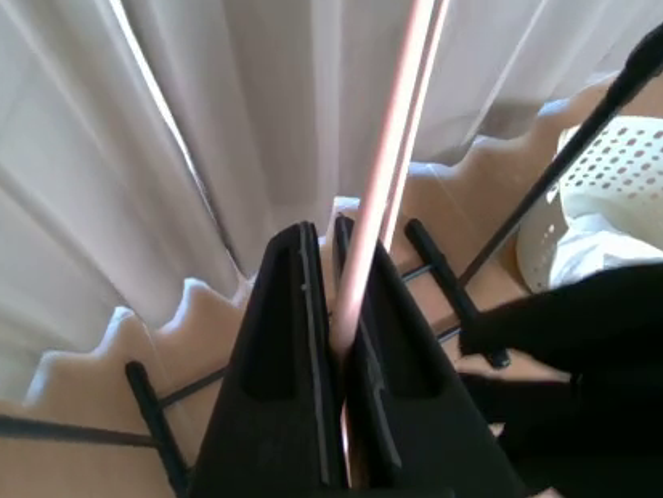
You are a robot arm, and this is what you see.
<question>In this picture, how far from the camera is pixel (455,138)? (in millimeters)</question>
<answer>Depth: 1306 mm.</answer>
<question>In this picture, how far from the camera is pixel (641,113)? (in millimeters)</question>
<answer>Depth: 1485 mm.</answer>
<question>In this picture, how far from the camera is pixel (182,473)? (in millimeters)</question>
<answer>Depth: 1079 mm.</answer>
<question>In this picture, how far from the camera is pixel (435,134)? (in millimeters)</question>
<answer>Depth: 1269 mm.</answer>
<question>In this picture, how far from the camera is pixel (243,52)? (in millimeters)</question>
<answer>Depth: 746 mm.</answer>
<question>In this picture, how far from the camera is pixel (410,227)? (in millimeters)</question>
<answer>Depth: 1335 mm.</answer>
